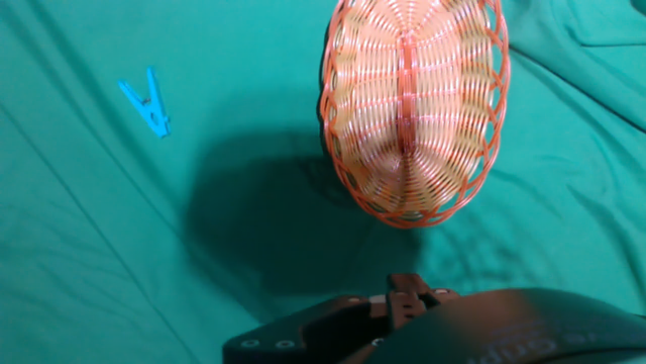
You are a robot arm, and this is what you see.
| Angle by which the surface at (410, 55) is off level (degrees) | 2 degrees |
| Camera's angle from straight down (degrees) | 16 degrees |
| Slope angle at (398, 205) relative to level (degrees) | 53 degrees |
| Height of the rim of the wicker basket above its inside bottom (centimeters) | 3.1 cm |
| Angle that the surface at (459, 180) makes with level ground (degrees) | 50 degrees |
